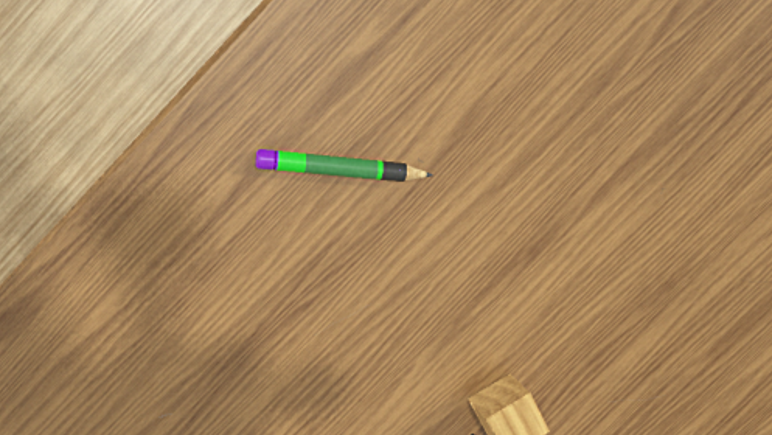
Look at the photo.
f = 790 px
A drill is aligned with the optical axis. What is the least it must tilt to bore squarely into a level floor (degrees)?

19

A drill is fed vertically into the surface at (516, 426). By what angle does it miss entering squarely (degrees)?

0

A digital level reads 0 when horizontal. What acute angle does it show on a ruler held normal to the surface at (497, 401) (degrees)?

1

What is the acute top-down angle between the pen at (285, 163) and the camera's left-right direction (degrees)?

8

